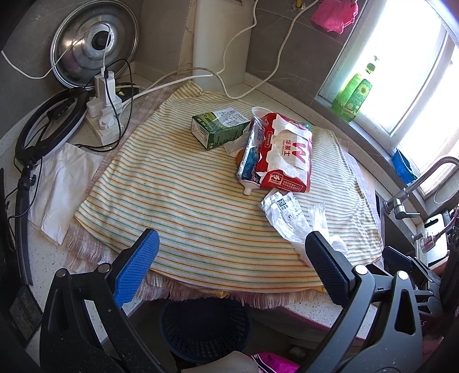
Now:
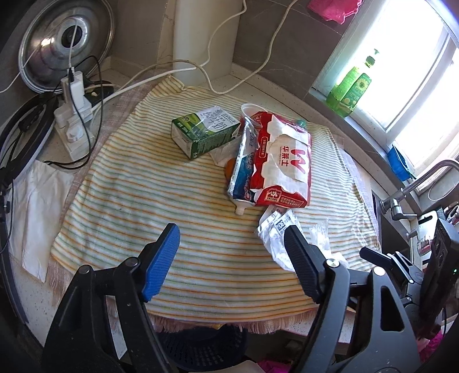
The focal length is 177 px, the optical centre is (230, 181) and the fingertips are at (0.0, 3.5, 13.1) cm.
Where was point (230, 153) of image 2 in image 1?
[241, 146]
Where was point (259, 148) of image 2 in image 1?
[264, 140]
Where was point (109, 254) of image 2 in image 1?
[130, 218]
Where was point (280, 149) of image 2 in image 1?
[283, 142]
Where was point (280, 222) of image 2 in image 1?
[281, 200]
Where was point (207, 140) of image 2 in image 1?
[222, 133]
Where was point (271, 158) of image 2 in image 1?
[274, 148]
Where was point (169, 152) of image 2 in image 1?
[188, 143]
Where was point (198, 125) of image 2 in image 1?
[214, 121]
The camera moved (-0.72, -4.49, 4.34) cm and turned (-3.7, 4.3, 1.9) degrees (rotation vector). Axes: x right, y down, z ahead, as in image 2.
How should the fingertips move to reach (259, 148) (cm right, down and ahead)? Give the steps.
In image 1: (264, 140)
Lens distortion: small
Without the rotation = (264, 140) rotated by (3.7, -4.3, -1.9) degrees = (249, 127)
Parallax in y = 127 - 148 = -21 px
Pixels from centre = 127 - 181 = -54 px
Depth = (focal length * move down - pixels from centre * move ahead) / parallax = (177 * (-4.49) - (-54) * 4.34) / (-21) = (-794.73 - (-234.36)) / (-21) = -560.37 / (-21) = 26.7 cm
Right of the camera = (x - centre x) * depth / focal length = (259 - 230) * 26.7 / 177 = 4.4 cm
Down from the camera = (y - centre y) * depth / focal length = (148 - 181) * 26.7 / 177 = -5.0 cm
From the fingertips = (right, down, depth) - fingertips = (4.4, -5.0, 26.7) - (0.0, 3.5, 13.1) = (4.4, -8.5, 13.6) cm
Would the fingertips close on that exact spot? no
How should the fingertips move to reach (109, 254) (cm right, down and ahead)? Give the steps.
In image 1: (130, 218)
Lens distortion: too large to triangulate
Depth by eye: about 16.4 cm
Right of the camera: about -14.6 cm
Down from the camera: about 8.8 cm
From the fingertips = (right, down, depth) - fingertips = (-14.6, 8.8, 16.4) - (0.0, 3.5, 13.1) = (-14.6, 5.3, 3.3) cm
Would the fingertips close on that exact spot? no
